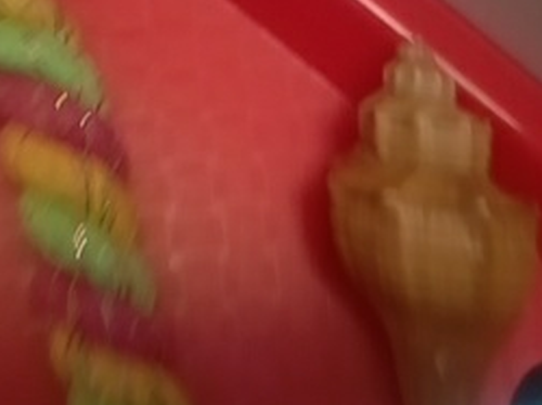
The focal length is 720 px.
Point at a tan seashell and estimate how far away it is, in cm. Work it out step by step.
Location: (430, 256)
Opposite edges: (380, 322), (535, 273)
Size in the image = √((535 − 380)² + (322 − 273)²) = 163 px
Real size ≈ 2.5 cm
Depth = focal length × real size ÷ size in the image = 720 × 2.5 ÷ 163 = 11.0 cm
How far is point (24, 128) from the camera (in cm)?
11.2
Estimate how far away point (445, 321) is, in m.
0.11
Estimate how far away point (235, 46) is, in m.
0.13
